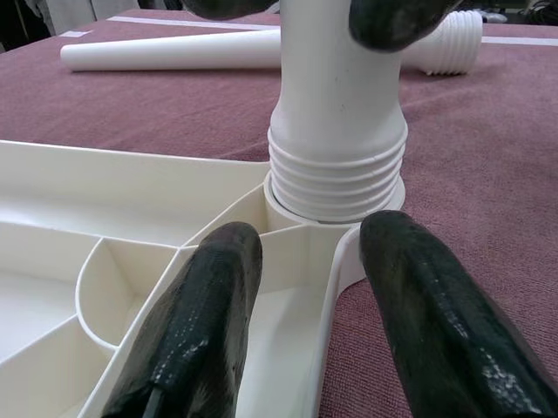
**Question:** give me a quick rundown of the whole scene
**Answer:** A white tube with a ridged end stands upright at the corner of an off-white ribbed plastic piece, with dark gripper fingers in the foreground. A similar white tube lies behind it. Everything rests on a maroon cloth-like surface with some pale stripes.

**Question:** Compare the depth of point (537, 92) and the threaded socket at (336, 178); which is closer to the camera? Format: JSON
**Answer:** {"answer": "threaded socket at (336, 178)"}

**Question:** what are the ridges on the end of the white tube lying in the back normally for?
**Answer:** They look like screw threads, normally used to fasten the tube into a matching part.

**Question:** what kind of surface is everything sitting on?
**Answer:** The parts are on a dull maroon fabric-like surface.

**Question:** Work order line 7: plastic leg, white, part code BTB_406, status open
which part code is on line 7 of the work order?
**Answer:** The part code on line 7 is BTB_406.

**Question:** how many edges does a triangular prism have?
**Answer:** Nine edges

